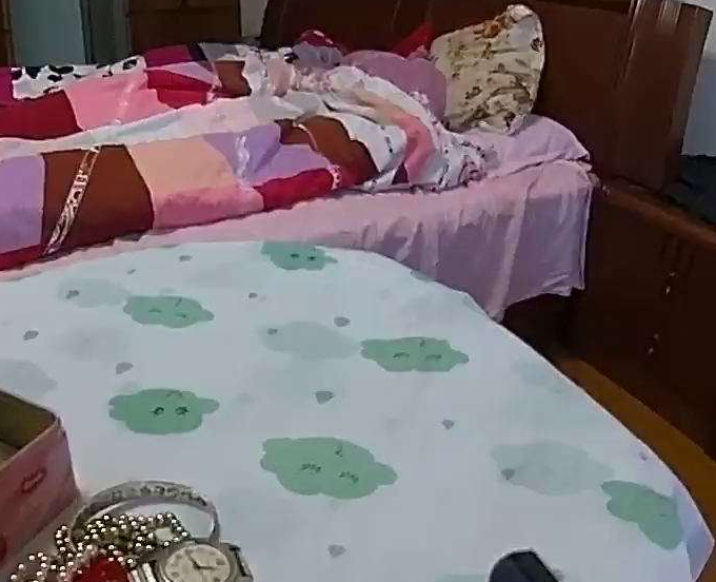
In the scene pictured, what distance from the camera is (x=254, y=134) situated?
122.3 centimetres

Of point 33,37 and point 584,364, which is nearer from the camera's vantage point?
point 584,364

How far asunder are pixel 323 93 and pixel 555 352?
33.98 inches

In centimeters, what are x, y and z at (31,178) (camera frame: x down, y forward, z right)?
(-19.1, 92.1, -50.7)

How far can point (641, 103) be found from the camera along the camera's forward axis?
1.440 m

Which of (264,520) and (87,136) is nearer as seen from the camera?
(264,520)

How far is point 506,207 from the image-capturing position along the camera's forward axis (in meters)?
1.350

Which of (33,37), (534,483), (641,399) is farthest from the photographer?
(33,37)

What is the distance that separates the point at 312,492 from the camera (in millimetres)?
313

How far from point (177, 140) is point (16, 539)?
991 millimetres

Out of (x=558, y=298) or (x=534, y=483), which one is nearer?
(x=534, y=483)

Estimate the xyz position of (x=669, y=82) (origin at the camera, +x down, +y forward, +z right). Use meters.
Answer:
(-0.511, 1.383, 0.772)

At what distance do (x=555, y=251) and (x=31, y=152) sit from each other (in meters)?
1.125

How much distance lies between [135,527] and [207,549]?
4.0cm

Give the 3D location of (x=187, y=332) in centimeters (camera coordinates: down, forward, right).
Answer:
(2.9, 44.3, -11.9)

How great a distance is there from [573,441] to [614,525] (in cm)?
6.9

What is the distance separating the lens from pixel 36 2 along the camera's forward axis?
3.384 m

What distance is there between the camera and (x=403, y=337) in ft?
1.474

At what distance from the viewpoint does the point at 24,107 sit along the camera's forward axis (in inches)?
45.30

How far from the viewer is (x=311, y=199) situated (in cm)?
119.4

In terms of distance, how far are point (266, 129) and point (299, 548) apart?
1.077 metres

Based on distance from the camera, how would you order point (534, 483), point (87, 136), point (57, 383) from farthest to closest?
1. point (87, 136)
2. point (57, 383)
3. point (534, 483)

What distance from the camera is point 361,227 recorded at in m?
1.158
